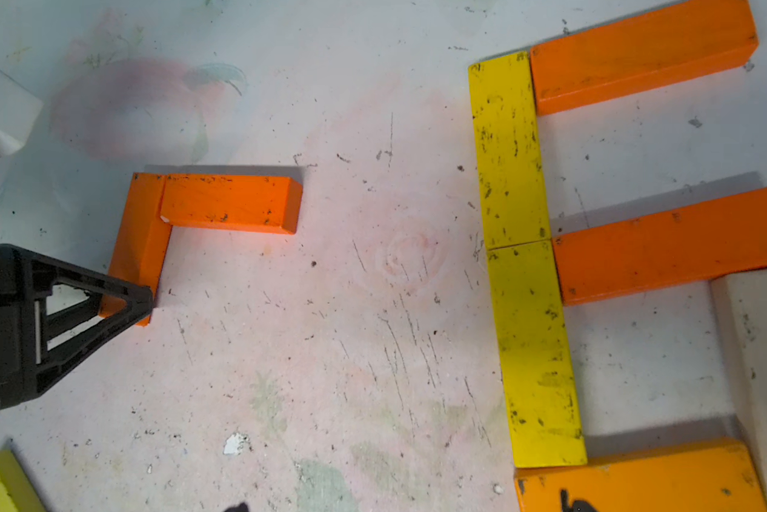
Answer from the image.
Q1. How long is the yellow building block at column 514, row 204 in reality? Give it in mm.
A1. 90 millimetres

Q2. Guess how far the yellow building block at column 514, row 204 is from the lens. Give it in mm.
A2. 192 millimetres

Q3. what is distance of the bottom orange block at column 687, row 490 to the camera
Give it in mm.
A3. 156 millimetres

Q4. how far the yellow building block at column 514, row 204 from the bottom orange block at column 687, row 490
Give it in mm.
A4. 127 millimetres

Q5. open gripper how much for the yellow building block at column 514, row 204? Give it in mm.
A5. 29 millimetres

